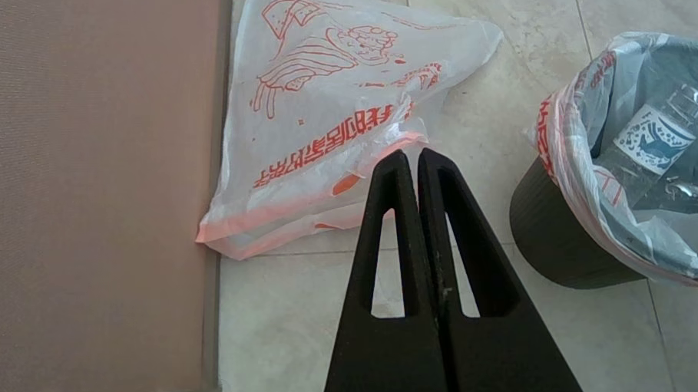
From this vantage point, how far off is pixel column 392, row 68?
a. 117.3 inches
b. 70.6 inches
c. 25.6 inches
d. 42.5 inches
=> c. 25.6 inches
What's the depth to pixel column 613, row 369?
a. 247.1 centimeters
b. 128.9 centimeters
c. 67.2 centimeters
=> c. 67.2 centimeters
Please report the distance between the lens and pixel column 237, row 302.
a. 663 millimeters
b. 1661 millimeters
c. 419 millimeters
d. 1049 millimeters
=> a. 663 millimeters
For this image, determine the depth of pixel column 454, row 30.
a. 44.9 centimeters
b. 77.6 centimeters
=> b. 77.6 centimeters
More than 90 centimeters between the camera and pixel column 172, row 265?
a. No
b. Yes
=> a. No
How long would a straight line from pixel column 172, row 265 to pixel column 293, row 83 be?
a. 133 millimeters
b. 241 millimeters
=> b. 241 millimeters
